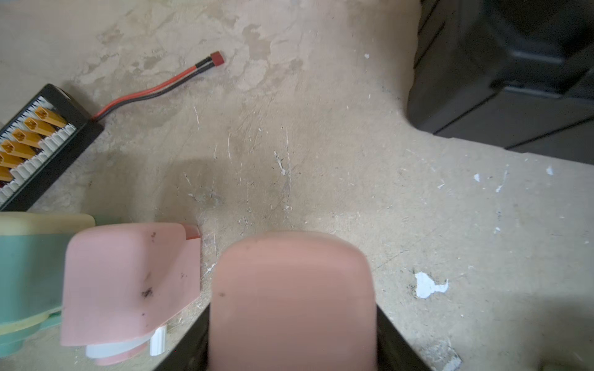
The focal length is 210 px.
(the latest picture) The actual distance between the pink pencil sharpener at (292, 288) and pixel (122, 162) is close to 0.25 metres.
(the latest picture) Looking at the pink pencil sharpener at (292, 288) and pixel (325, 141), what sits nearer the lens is the pink pencil sharpener at (292, 288).
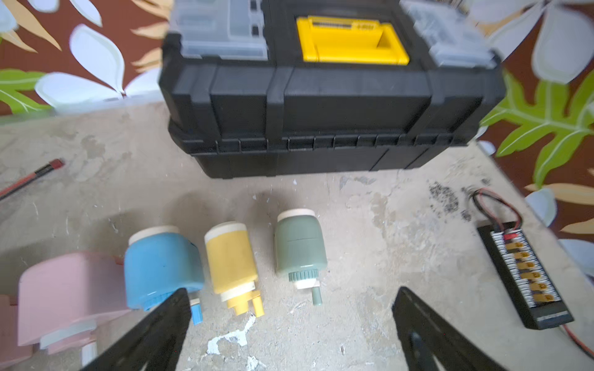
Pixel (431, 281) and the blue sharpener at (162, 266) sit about 0.36 metres from each other.
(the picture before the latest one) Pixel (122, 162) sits 0.22 metres from the camera.
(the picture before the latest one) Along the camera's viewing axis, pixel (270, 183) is 0.21 metres out.
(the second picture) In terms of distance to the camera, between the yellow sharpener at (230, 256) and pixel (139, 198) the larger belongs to pixel (139, 198).
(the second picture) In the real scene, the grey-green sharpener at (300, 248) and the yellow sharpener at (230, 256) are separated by 0.07 metres, point to point.
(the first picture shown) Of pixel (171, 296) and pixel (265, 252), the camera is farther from pixel (171, 296).
